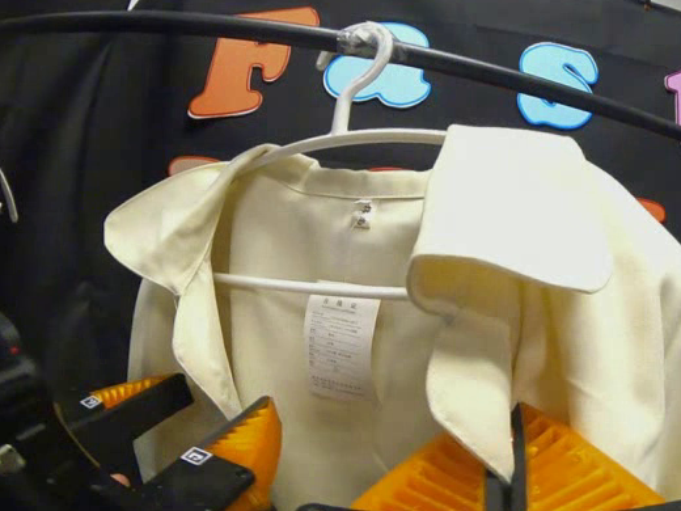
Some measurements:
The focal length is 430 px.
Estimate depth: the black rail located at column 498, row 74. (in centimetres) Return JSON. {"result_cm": 26.5}
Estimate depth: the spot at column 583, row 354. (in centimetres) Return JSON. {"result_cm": 12.9}
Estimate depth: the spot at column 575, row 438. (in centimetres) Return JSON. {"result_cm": 10.2}
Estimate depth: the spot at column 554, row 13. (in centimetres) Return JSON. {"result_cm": 77.7}
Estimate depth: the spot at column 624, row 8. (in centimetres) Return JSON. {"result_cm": 74.4}
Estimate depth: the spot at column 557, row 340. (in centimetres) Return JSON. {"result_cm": 14.0}
